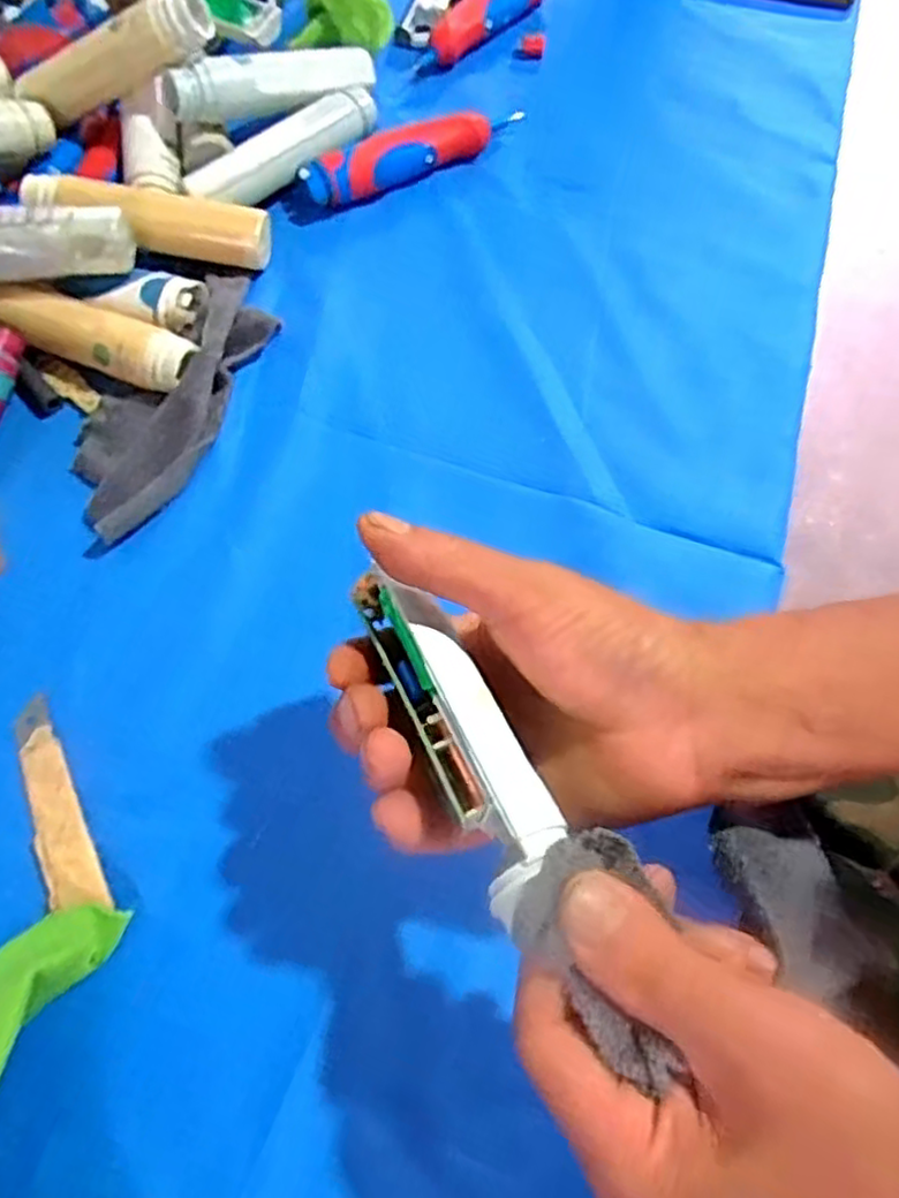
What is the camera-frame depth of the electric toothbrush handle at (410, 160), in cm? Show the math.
Edge pixels: (306, 198), (521, 111)
True size across the line of sight ≈ 14.9 cm
Size in the image = sqrt((521 - 306)^2 + (198 - 111)^2) = 232 px
Focal length ≈ 770 px
Distance from the camera = focal length * true size / size in the image = 770 * 14.9 / 232 = 49.5 cm
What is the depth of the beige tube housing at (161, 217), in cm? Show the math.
Edge pixels: (18, 195), (270, 244)
True size across the line of sight ≈ 15.3 cm
Size in the image = sqrt((270 - 18)^2 + (244 - 195)^2) = 257 px
Distance from the camera = focal length * true size / size in the image = 770 * 15.3 / 257 = 45.8 cm
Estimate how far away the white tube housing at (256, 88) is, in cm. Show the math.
Edge pixels: (163, 98), (375, 74)
True size across the line of sight ≈ 13.7 cm
Size in the image = sqrt((375 - 163)^2 + (98 - 74)^2) = 213 px
Distance from the camera = focal length * true size / size in the image = 770 * 13.7 / 213 = 49.5 cm
